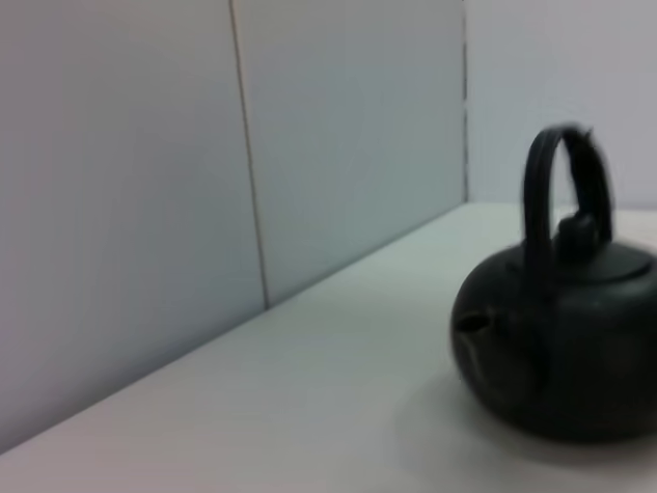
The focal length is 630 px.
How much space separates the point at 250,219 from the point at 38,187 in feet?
0.599

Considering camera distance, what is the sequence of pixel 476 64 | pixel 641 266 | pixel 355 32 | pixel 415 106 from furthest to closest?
pixel 476 64 → pixel 415 106 → pixel 355 32 → pixel 641 266

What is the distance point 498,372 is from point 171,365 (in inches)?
10.12

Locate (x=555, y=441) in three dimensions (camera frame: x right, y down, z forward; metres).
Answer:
(0.119, 0.103, 0.336)

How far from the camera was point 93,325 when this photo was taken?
0.423 m

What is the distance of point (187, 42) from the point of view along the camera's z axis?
455 mm

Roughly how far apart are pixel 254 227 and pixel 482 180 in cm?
41.0

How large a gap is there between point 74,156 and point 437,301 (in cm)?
30.5

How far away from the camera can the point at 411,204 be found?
73.7 cm

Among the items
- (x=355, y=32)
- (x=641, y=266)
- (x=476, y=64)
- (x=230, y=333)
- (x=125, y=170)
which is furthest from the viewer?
(x=476, y=64)

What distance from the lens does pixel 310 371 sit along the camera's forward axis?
0.438 m

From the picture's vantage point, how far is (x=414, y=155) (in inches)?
28.68

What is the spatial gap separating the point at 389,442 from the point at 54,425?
0.721 ft

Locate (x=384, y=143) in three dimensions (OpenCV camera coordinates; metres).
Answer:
(0.060, -0.110, 0.675)

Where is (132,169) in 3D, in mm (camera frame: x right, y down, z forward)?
(-134, -52, 432)

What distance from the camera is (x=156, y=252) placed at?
0.455 meters

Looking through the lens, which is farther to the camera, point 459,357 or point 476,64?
point 476,64

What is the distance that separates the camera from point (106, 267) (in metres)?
0.425

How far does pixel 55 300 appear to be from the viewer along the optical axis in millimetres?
399

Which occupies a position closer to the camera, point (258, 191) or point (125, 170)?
point (125, 170)

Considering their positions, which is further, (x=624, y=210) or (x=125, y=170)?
(x=624, y=210)

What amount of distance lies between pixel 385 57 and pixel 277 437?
43.1 centimetres

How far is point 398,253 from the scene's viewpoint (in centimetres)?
67.3
